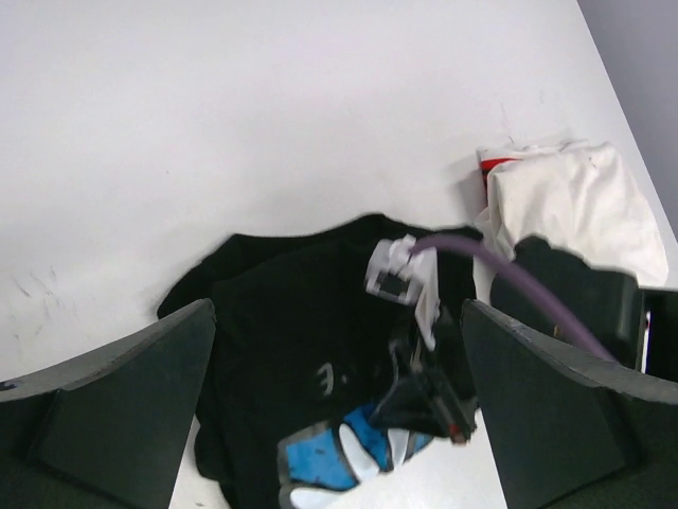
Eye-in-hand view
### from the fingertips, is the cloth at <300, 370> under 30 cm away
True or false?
true

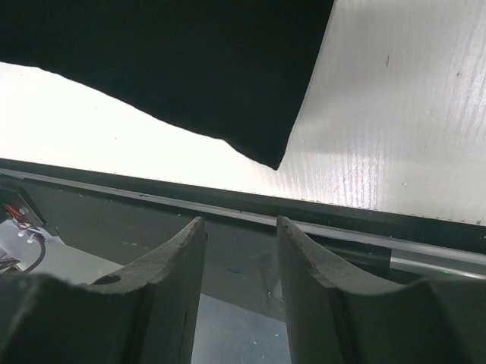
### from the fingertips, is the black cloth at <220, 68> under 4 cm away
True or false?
false

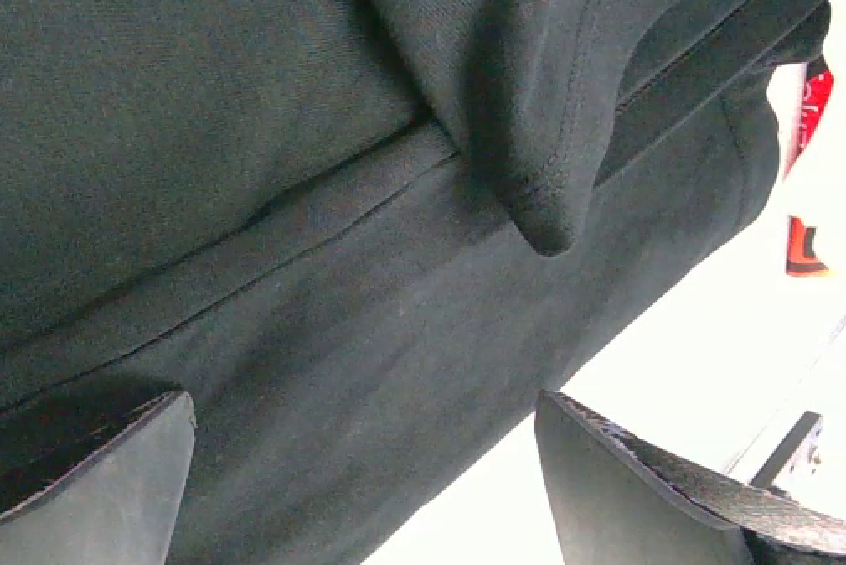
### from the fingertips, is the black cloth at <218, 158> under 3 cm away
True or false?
false

